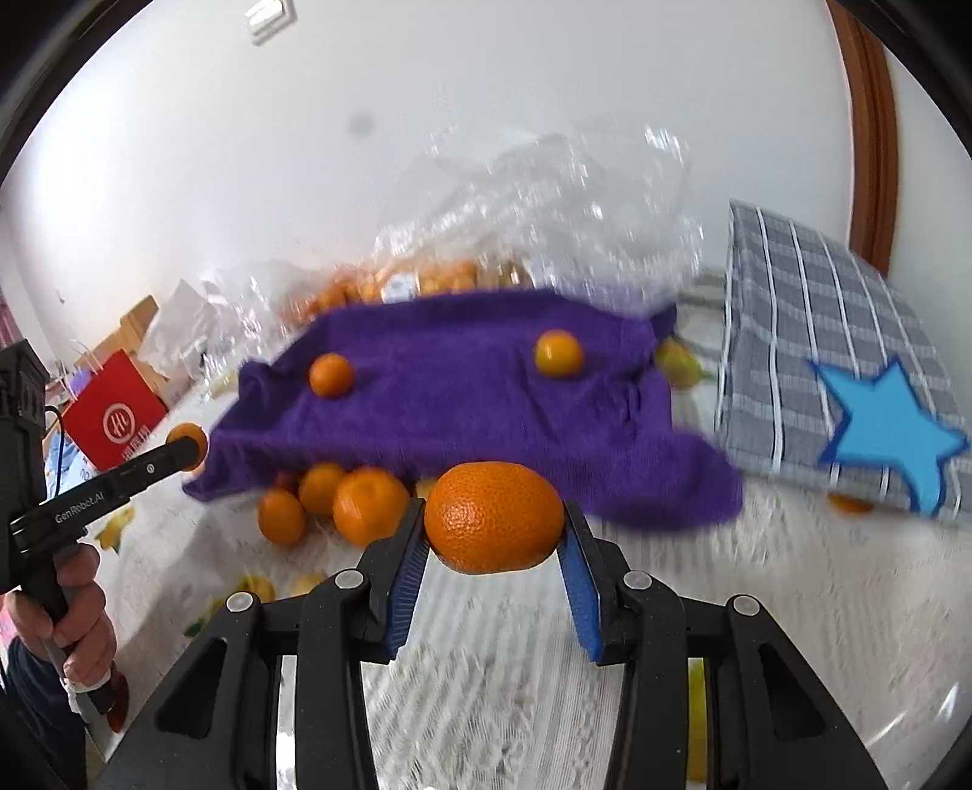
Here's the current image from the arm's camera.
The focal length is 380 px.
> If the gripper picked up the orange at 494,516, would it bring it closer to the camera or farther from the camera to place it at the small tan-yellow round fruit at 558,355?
farther
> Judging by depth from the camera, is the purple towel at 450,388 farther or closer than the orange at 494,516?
farther
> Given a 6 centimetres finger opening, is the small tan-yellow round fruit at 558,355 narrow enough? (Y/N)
Y
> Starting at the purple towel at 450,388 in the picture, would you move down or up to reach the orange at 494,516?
down
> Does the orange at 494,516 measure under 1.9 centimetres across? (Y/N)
N
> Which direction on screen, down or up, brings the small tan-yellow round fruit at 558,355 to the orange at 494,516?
down
